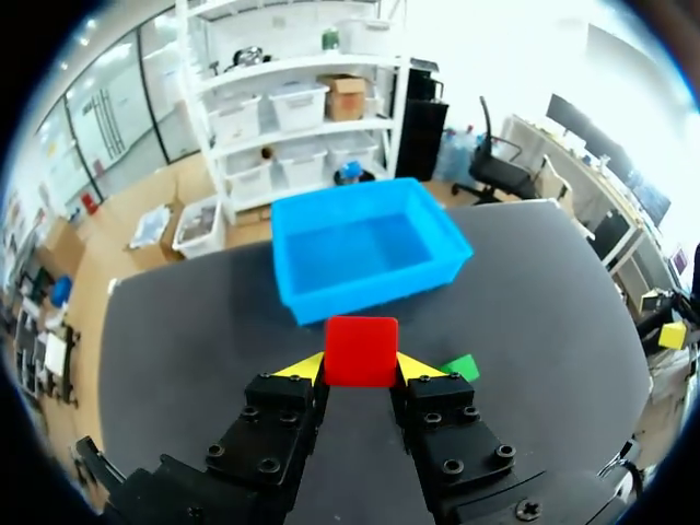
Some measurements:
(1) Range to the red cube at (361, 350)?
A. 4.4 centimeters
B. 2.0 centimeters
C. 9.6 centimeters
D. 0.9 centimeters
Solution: C
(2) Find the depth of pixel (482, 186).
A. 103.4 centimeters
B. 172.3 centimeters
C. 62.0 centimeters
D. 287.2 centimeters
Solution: B
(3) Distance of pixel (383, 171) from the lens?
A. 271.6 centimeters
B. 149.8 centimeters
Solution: B
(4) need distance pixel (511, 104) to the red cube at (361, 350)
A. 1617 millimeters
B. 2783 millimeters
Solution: B
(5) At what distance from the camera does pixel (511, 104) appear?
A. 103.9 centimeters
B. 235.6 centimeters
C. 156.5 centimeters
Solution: C
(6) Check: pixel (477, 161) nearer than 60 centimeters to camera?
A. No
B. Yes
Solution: A
